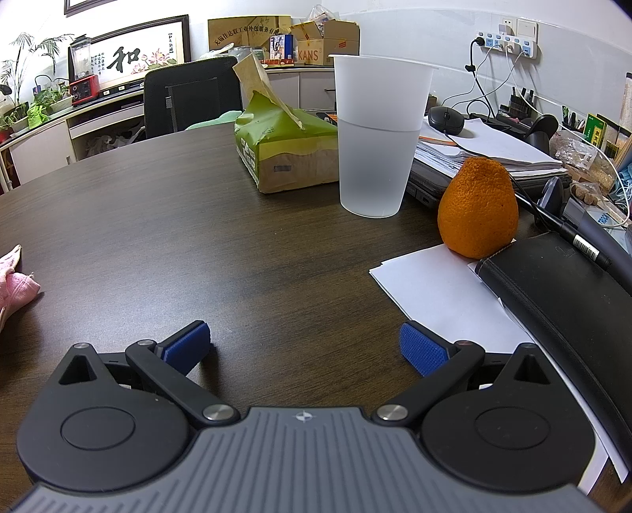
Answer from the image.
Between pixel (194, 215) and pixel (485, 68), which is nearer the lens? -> pixel (194, 215)
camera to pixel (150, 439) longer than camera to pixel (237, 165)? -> nope
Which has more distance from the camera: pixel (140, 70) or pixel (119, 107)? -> pixel (140, 70)
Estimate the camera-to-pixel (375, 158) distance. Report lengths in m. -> about 0.210 meters
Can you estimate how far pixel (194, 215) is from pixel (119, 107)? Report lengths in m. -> about 1.487 meters
